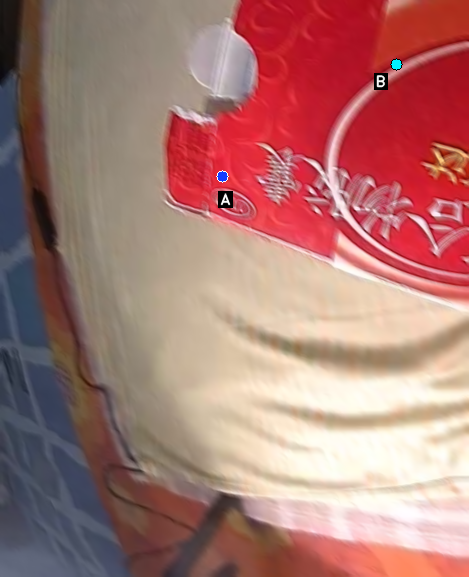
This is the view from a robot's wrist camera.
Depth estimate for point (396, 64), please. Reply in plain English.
Point (396, 64) appears at a camera distance of 9 cm.
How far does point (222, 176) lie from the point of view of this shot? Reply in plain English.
Measured from the camera, point (222, 176) is 12 cm away.
